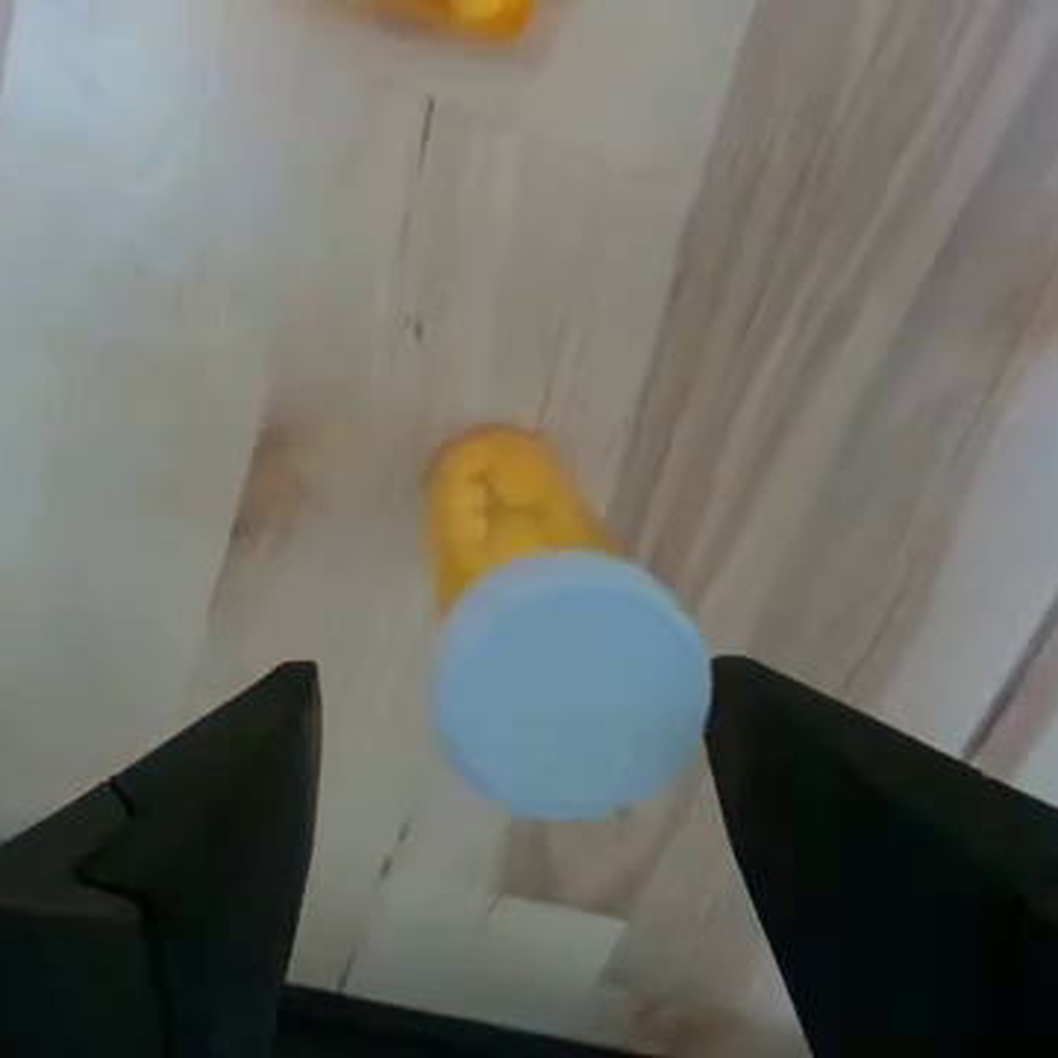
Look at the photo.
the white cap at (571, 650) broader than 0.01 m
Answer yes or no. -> Yes
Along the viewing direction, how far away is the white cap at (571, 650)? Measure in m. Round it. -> 0.08
